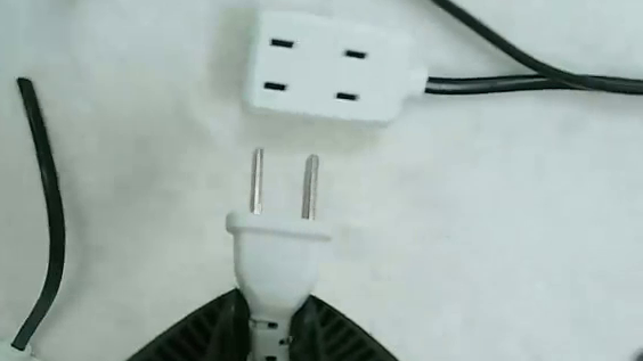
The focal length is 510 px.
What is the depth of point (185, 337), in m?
0.114
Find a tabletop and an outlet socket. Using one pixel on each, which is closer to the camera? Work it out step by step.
Tabletop: at (506, 268), depth ~ 19.7 cm
Outlet socket: at (324, 67), depth ~ 15.0 cm
Comparison: 15.0 < 19.7
Closer: outlet socket
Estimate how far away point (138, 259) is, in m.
0.204
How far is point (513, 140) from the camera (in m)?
0.177
